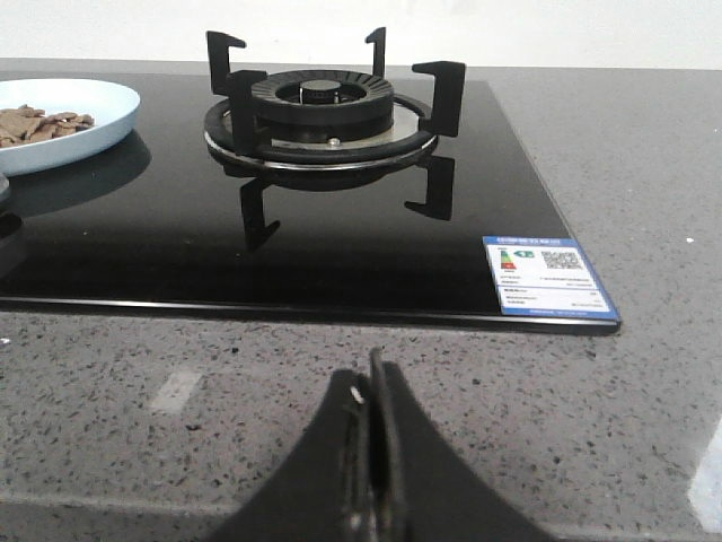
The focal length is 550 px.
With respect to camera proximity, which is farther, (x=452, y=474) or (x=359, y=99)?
(x=359, y=99)

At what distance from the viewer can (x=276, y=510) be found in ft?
0.221

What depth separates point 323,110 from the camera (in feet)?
1.217

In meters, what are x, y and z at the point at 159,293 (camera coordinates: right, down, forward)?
(-0.085, 0.015, 0.240)

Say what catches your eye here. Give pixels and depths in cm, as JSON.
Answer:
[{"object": "energy label sticker", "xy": [547, 277], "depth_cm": 25.0}]

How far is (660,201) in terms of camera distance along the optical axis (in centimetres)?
33.9

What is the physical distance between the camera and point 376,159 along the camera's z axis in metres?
0.365

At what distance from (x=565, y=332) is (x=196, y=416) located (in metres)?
0.145

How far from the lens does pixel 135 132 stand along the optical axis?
426mm

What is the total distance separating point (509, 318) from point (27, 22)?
2.362ft

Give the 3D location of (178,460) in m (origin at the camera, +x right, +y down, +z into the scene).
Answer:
(-0.055, 0.062, 0.172)

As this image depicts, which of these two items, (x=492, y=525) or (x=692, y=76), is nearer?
(x=492, y=525)

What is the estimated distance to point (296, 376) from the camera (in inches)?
8.03

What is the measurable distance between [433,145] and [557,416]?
254mm

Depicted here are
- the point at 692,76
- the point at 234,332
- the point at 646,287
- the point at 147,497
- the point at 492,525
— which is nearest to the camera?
the point at 492,525

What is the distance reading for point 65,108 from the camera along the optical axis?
0.456 meters

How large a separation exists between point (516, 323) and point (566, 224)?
97 millimetres

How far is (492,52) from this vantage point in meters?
0.668
